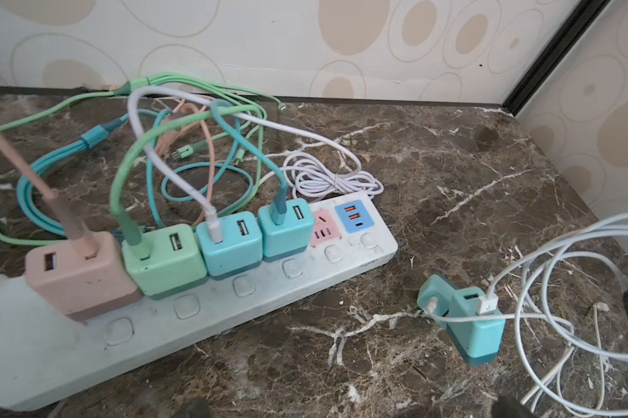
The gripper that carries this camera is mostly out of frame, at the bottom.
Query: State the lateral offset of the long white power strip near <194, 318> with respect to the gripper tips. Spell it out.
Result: Five inches left.
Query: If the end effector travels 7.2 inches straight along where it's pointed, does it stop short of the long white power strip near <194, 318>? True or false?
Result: False.
